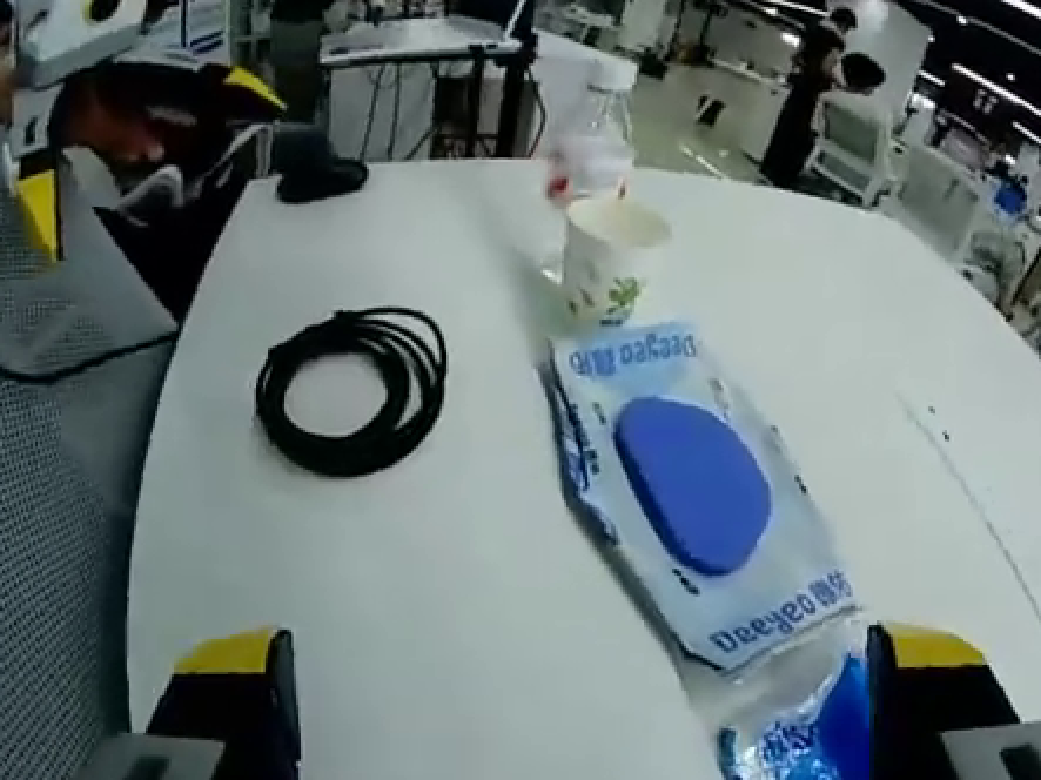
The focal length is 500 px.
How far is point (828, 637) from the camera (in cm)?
22.2
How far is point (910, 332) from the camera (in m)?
0.49
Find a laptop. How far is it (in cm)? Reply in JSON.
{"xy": [482, 3], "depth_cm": 55.2}
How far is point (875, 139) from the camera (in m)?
2.00
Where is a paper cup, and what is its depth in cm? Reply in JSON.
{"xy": [619, 238], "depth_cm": 31.2}
